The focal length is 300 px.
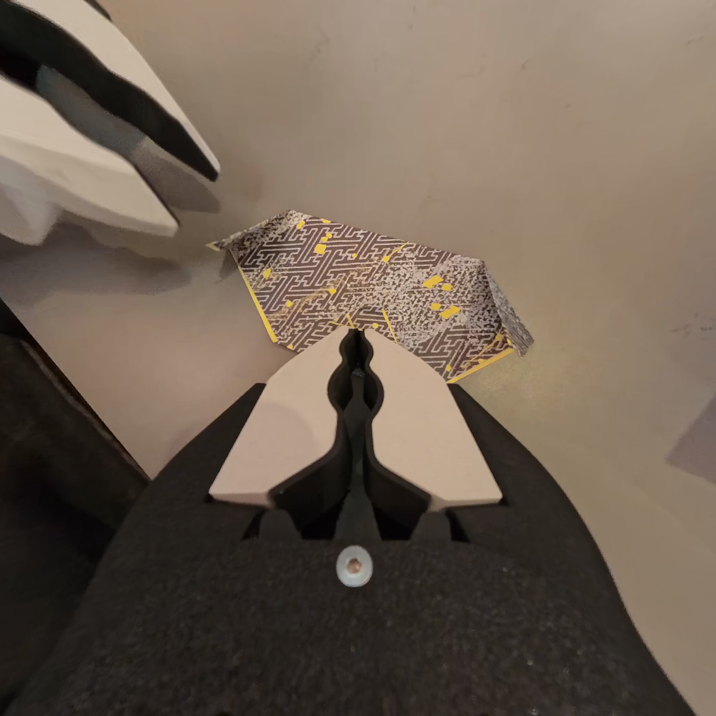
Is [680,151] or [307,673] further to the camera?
[680,151]

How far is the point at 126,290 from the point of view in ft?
0.51

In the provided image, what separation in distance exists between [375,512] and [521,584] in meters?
0.09

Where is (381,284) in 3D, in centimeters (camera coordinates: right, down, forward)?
(1.2, -3.7, 15.0)

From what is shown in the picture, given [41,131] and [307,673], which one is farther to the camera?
[41,131]

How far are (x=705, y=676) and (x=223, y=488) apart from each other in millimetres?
197

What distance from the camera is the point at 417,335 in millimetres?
145

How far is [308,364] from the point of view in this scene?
10.2 centimetres

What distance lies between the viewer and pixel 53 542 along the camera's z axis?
13.4 cm

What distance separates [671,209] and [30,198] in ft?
0.88

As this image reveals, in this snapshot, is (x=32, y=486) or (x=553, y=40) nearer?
(x=32, y=486)

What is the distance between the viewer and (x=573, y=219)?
0.15 metres

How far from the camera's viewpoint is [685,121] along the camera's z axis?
0.510 ft

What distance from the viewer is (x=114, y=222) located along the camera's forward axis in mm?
106

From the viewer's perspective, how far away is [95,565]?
137 mm

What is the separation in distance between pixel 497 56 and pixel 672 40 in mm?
93

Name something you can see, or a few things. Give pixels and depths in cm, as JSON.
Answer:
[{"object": "paper", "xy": [368, 279], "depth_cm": 15.1}]

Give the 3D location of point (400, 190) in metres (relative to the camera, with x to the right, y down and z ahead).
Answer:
(0.022, -0.088, 0.158)
